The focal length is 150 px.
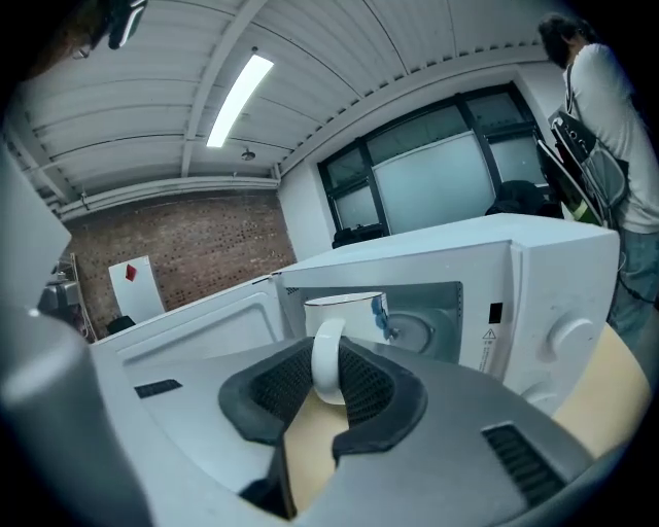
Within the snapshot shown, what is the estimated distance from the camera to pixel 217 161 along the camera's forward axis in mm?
2054

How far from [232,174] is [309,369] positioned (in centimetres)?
367.8

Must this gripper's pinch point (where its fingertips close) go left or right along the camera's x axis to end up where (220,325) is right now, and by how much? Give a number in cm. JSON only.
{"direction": "left", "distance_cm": 18.1}

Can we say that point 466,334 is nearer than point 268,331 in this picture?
Yes

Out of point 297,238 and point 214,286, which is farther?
point 297,238

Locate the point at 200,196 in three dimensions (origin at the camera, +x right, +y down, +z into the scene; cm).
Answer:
(-226.3, -112.7, 215.7)

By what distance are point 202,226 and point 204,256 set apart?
20.32 inches

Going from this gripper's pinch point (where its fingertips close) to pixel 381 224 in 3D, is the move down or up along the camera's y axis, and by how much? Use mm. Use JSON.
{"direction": "up", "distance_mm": 640}

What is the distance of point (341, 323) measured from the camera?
0.11 m

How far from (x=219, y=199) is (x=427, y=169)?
11.589 ft

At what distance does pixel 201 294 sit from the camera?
81.55 inches

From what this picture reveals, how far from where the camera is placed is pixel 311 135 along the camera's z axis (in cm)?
232.5

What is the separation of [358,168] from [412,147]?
3.199 feet

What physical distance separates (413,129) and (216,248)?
3.77 metres

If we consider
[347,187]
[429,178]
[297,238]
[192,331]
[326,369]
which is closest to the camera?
[326,369]

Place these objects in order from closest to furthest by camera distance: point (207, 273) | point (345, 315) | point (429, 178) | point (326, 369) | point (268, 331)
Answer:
point (326, 369) → point (345, 315) → point (268, 331) → point (429, 178) → point (207, 273)

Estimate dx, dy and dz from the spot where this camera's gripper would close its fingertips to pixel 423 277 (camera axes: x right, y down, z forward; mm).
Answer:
(100, -36, 32)

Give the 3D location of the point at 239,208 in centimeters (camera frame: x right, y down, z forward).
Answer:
(-175.5, -101.3, 272.0)

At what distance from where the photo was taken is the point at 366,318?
0.11 meters

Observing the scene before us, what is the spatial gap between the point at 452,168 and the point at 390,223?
4.185ft

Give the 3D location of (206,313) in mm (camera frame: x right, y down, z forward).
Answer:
(-204, 89, 212)

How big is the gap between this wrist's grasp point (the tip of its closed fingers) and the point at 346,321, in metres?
0.02

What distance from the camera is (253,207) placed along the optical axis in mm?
2952

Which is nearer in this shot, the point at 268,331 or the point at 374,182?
the point at 268,331

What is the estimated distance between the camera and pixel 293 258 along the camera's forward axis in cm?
359.9

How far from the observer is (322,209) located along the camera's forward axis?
2823 mm

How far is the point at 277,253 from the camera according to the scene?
3276 millimetres
